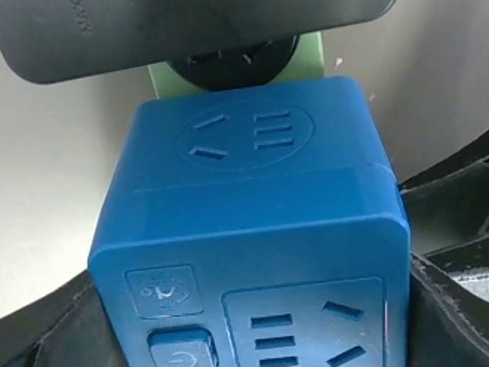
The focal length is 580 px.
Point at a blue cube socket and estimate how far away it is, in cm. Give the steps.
Pixel: (251, 253)
Endpoints: (91, 272), (409, 240)
Size in pixels = sqrt((409 - 91)**2 + (272 - 240)**2) = 320 px
Real size ~ 5.9 cm
Distance from the camera = focal length * real size / size in pixels = 580 * 5.9 / 320 = 10.7 cm
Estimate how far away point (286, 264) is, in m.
0.107
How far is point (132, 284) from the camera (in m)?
0.109
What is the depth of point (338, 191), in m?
0.109
